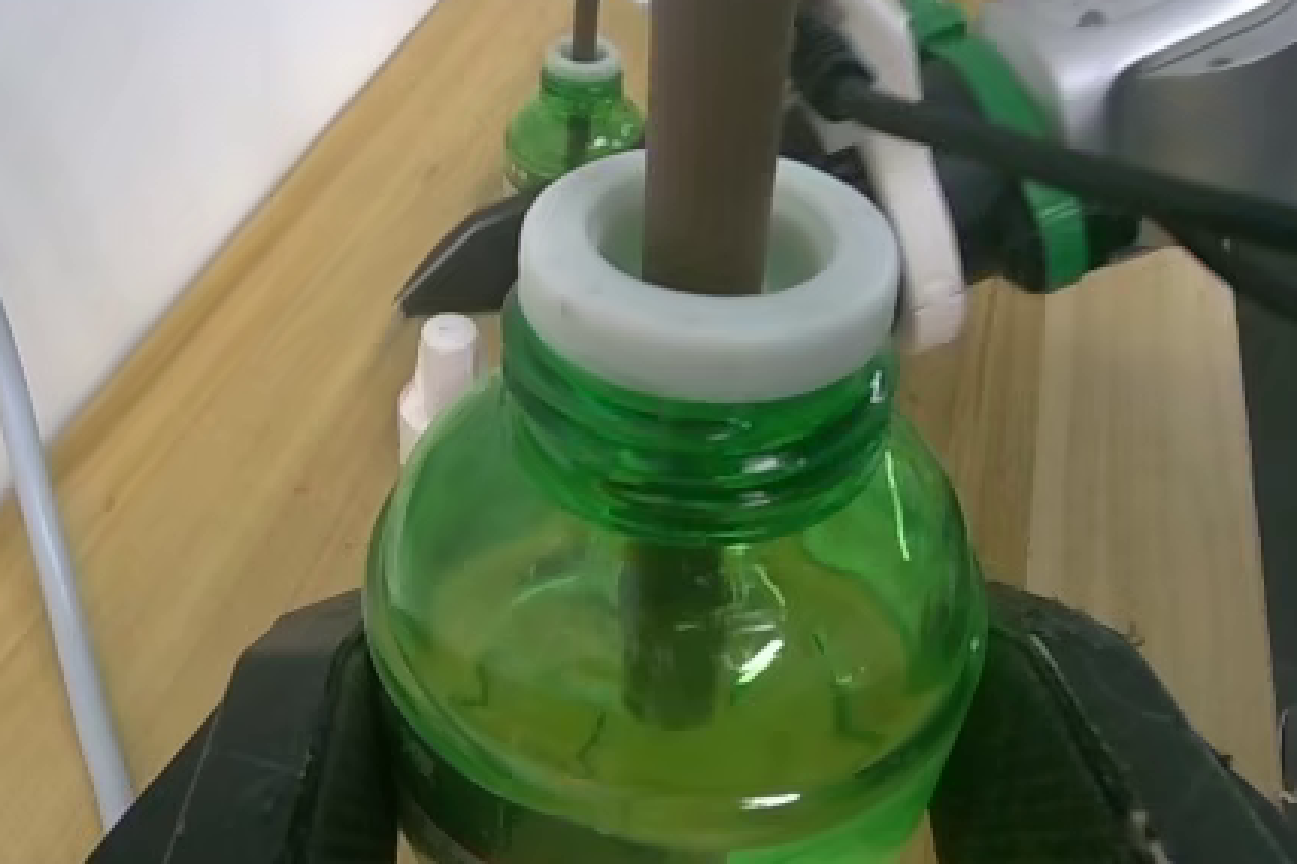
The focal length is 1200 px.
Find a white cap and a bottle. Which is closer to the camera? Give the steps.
White cap: pixel (450, 338), depth ≈ 26.9 cm
Bottle: pixel (677, 595), depth ≈ 7.0 cm
Comparison: 7.0 < 26.9
Closer to the camera: bottle
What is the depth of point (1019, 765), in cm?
7.6
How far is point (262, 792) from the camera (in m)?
0.067
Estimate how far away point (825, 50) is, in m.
0.206
